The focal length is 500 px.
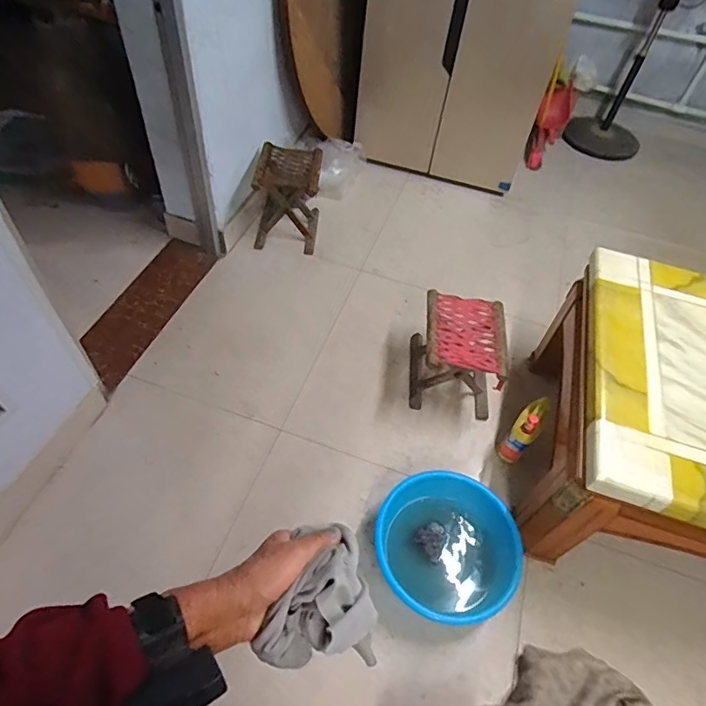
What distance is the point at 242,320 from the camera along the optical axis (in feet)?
6.756

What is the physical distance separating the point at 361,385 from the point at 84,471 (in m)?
0.933

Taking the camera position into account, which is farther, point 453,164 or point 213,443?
point 453,164

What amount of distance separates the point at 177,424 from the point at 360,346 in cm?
71.9

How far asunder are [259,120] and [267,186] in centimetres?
25.1

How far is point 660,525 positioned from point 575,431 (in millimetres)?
263

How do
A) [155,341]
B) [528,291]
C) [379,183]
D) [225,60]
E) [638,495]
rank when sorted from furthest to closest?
[379,183], [528,291], [155,341], [225,60], [638,495]

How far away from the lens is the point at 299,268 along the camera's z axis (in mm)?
2237

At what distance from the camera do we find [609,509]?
1144mm

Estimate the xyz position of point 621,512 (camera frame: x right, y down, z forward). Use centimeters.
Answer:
(61.2, 36.2, 114.3)

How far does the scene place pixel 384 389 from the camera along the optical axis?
181.2 centimetres

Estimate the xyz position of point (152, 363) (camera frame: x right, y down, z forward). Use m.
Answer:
(-0.711, 0.039, 1.785)

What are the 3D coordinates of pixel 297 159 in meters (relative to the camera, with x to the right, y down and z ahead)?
(-0.231, -0.805, 2.094)

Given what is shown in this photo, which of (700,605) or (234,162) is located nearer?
(700,605)

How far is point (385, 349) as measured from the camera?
1.936 metres

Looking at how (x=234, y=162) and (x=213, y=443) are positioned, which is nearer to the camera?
(x=213, y=443)

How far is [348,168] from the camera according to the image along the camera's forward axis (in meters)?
2.563

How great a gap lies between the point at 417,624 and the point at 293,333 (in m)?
1.128

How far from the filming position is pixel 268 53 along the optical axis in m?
1.921

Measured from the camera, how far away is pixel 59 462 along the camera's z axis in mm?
1523

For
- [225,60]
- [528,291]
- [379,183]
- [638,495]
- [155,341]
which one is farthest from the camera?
[379,183]

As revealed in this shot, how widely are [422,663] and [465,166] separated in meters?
2.260

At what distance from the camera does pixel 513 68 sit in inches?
92.12
